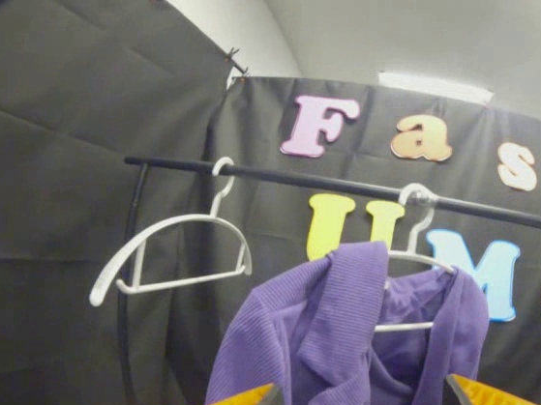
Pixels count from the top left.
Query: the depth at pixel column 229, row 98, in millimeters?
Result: It's about 1453 mm away.
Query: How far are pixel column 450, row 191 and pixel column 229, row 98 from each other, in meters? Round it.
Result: Approximately 1.12 m.
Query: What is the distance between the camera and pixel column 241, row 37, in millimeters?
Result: I'd estimate 2181 mm.
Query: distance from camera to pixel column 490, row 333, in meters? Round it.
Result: The camera is 0.71 m from pixel column 490, row 333.
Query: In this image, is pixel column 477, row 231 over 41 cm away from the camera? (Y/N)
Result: Y.
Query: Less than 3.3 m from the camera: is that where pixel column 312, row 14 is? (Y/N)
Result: Y.
